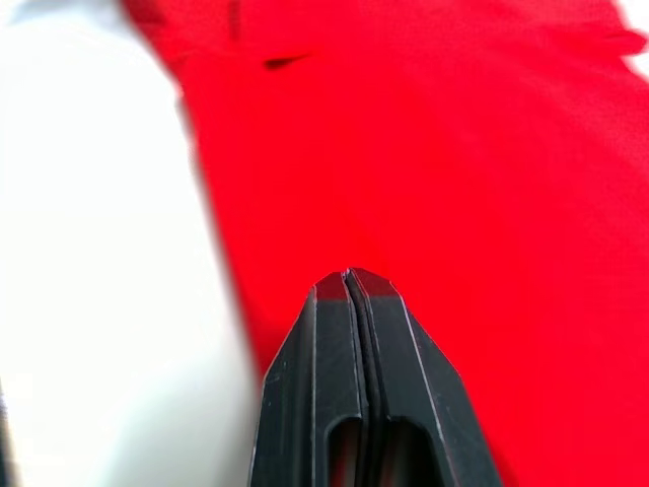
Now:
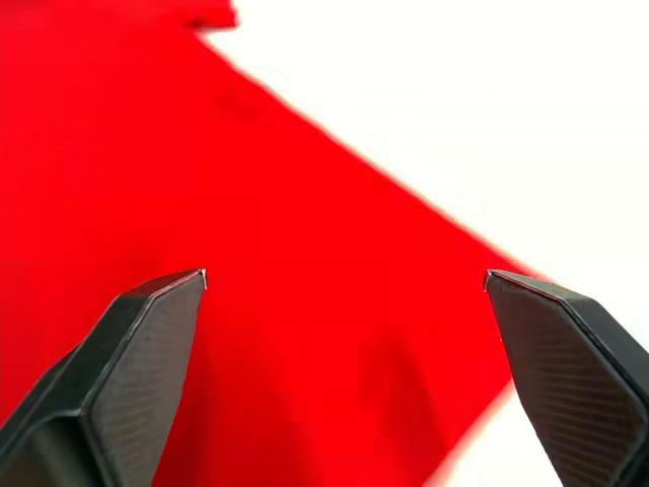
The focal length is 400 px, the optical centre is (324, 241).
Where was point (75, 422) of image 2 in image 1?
on the gripper
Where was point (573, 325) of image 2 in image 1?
on the gripper
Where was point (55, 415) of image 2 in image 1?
on the gripper
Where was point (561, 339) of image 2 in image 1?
on the gripper
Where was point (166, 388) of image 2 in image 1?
on the gripper
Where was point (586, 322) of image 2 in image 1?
on the gripper
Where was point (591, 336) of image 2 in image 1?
on the gripper
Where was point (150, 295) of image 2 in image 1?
on the gripper
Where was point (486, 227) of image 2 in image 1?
out of view
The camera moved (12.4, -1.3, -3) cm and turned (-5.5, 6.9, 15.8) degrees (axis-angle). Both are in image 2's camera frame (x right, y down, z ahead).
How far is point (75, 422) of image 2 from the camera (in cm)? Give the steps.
In image 1: it moves with the camera, so can't triangulate
Depth ≈ 5.3 cm
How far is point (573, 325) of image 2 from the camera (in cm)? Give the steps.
In image 1: it moves with the camera, so can't triangulate
Depth ≈ 6.6 cm
